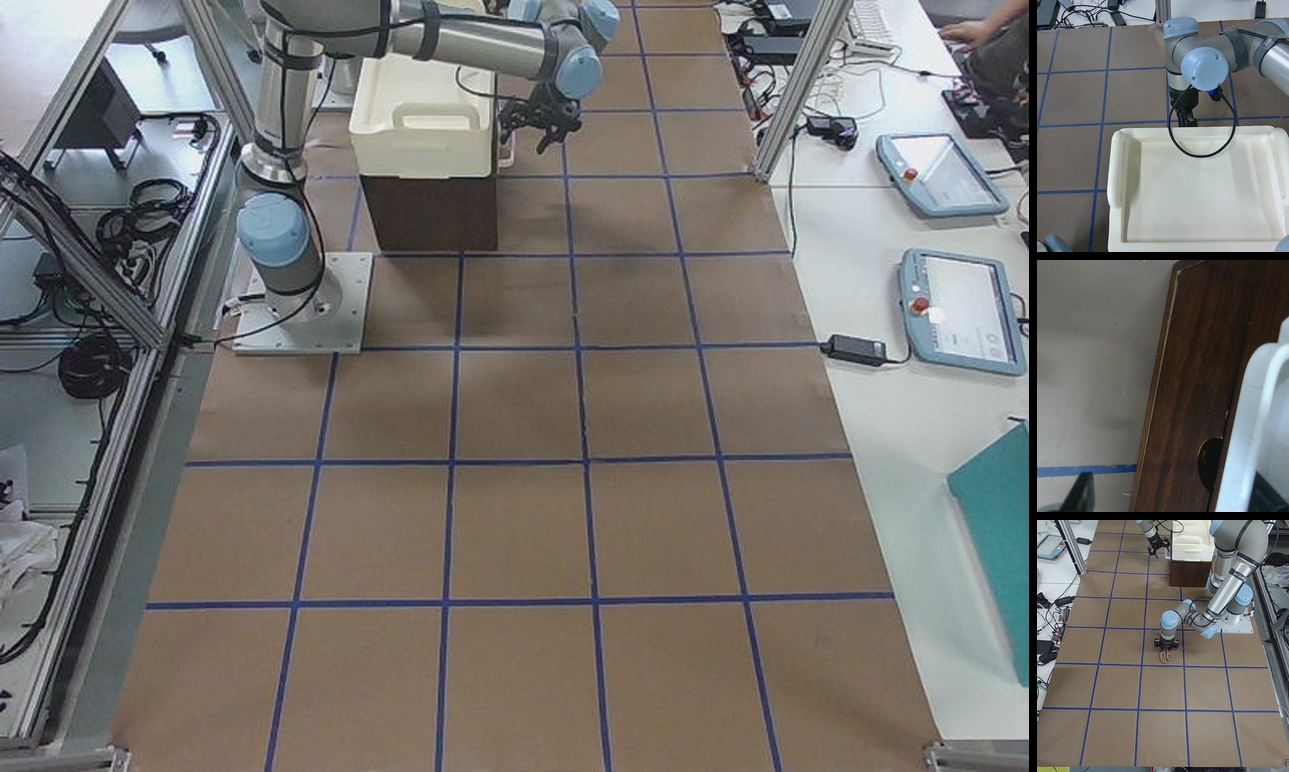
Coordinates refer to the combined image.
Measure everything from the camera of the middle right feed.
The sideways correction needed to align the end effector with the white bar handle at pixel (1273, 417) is 2.1in right.
